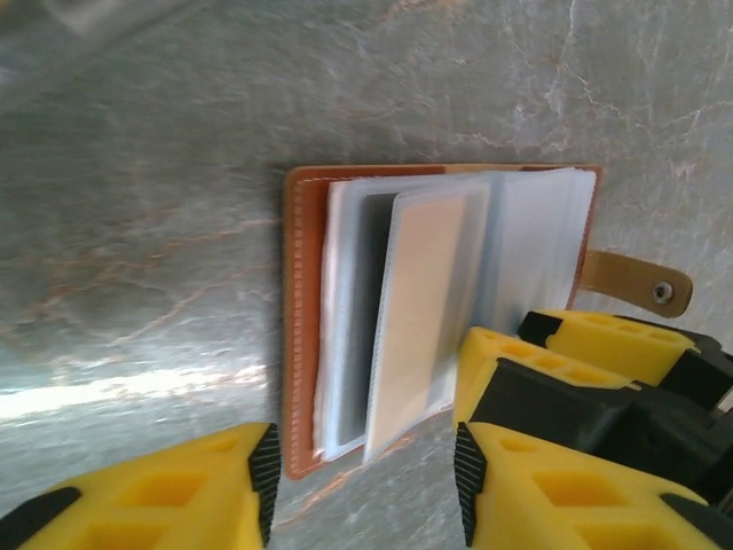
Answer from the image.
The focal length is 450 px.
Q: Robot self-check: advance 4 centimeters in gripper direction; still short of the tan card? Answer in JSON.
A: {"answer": true}
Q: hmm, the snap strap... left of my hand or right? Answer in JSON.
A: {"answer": "right"}
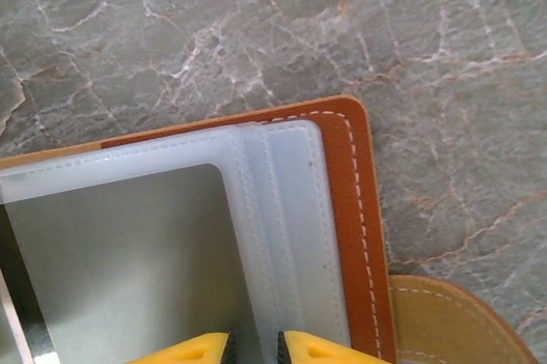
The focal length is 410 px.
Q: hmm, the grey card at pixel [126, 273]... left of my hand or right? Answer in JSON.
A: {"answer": "left"}
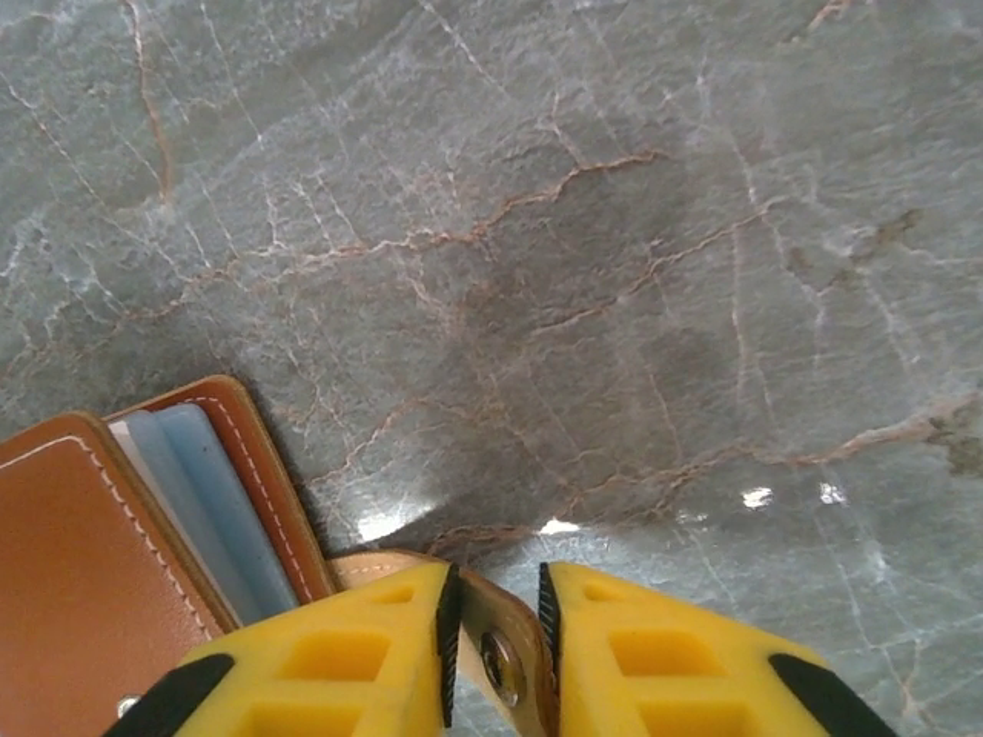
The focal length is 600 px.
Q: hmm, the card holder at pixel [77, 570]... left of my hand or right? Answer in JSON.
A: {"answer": "left"}
